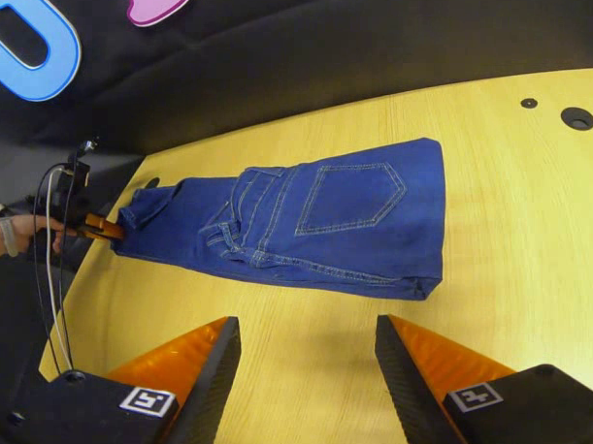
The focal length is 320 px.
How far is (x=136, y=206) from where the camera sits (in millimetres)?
649

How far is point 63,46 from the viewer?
1.138 ft

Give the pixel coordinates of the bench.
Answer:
(575, 248)

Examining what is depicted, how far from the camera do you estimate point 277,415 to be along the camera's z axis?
0.272m

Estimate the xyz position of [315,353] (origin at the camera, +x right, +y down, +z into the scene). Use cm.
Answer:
(2.0, 15.8, 30.1)

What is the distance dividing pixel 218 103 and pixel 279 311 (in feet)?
1.417

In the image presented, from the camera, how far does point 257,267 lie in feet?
1.280

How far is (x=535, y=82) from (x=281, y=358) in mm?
577

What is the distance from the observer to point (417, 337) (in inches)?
4.75

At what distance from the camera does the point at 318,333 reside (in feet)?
1.027

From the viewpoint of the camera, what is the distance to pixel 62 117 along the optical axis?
0.546 metres

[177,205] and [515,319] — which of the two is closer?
[515,319]

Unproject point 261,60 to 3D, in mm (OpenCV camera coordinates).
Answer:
(-55, -283, 418)

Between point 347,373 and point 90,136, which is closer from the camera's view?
point 347,373

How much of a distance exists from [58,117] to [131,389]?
77.6cm

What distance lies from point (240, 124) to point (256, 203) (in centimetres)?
26.6

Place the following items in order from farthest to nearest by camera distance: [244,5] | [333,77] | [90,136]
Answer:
1. [90,136]
2. [333,77]
3. [244,5]

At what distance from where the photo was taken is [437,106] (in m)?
0.416
